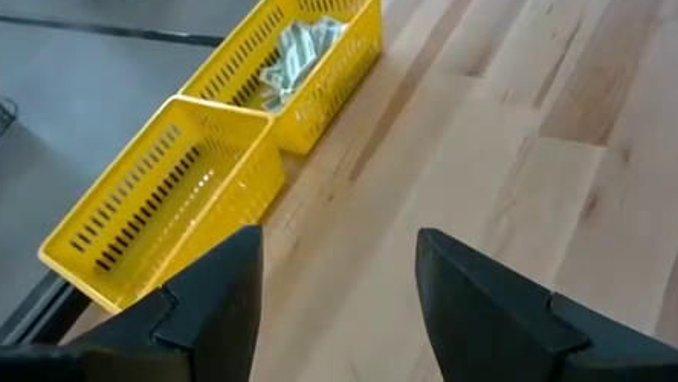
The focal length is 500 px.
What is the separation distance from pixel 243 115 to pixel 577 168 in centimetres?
20.8

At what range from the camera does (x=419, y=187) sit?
0.32 metres

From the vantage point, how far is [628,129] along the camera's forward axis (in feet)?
0.97

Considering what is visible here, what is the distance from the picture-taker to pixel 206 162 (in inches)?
15.40

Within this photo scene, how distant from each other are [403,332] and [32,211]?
2.09 meters

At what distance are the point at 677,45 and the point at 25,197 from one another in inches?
90.43

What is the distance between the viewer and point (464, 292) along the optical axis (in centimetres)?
8.4

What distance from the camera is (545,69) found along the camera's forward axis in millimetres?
345

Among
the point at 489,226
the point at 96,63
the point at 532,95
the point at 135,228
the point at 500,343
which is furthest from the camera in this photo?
the point at 96,63

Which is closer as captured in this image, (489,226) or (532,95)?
(489,226)

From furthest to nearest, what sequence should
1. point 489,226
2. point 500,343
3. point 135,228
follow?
point 135,228 → point 489,226 → point 500,343

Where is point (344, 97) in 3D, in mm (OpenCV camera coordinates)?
(4, -74, 387)

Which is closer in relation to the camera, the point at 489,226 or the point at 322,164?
the point at 489,226

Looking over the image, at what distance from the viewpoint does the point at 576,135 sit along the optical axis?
304 mm

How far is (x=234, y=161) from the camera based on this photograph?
1.251 feet

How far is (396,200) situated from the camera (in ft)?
1.05

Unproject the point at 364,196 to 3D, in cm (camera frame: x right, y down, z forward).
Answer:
(1.6, 0.3, 33.0)

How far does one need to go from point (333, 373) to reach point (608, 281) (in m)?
0.14

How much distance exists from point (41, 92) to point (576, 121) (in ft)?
9.65

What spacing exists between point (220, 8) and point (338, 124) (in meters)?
2.36

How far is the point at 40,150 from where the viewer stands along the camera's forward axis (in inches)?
87.23

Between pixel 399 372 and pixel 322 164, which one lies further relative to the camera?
pixel 322 164

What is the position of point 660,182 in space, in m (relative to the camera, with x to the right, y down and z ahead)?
(0.167, -0.005, 0.270)
